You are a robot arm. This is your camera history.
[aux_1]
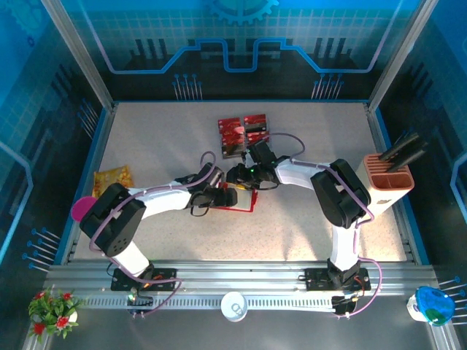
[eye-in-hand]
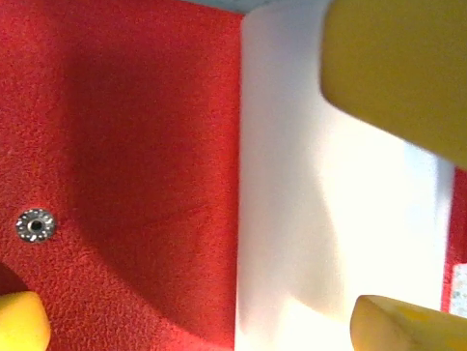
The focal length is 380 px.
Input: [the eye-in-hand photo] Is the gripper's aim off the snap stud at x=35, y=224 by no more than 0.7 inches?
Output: nope
